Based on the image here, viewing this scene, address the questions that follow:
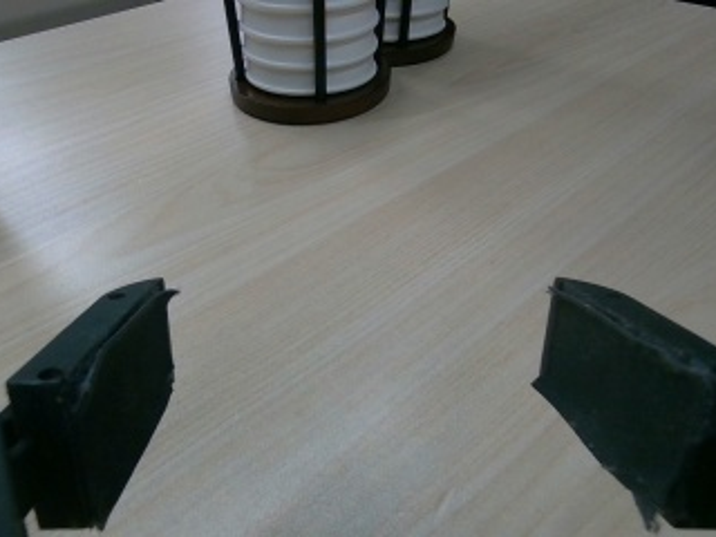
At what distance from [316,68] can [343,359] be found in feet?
0.582

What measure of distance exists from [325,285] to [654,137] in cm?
21.2

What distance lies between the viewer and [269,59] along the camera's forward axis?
27.9 centimetres

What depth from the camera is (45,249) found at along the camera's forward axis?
0.695ft

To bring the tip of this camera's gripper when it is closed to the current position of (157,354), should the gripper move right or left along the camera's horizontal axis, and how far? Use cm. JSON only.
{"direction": "left", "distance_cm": 3.7}

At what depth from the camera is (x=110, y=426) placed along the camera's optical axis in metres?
0.069

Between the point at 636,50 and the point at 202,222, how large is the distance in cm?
34.0

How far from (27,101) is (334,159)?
0.770 feet

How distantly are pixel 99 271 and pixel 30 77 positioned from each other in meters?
0.255

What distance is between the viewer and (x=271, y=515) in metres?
0.134

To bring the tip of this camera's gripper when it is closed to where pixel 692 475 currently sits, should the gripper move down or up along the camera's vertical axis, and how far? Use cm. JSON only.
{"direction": "down", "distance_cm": 2.1}

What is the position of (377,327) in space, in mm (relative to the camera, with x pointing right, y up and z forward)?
(7, -22, 184)

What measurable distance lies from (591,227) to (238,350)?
6.48 inches

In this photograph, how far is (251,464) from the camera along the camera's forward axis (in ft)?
0.474

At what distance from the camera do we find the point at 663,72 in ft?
1.124

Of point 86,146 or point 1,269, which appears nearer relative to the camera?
point 1,269

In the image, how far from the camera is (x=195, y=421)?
0.154 meters

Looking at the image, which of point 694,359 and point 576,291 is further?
point 576,291

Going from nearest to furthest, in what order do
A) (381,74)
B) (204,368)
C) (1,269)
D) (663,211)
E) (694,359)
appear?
(694,359) → (204,368) → (1,269) → (663,211) → (381,74)

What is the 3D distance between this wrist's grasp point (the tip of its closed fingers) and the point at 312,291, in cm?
8.4

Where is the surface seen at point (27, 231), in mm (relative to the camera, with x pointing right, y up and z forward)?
(-160, 18, 221)

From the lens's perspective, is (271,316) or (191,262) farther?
(191,262)

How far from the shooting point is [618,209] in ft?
0.777

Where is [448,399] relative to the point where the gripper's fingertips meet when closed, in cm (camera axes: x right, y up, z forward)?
(2.9, -3.6, 4.9)

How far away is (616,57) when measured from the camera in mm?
361

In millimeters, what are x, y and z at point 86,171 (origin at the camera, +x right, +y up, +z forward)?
(-152, 54, 258)

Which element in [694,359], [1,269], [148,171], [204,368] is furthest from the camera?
[148,171]
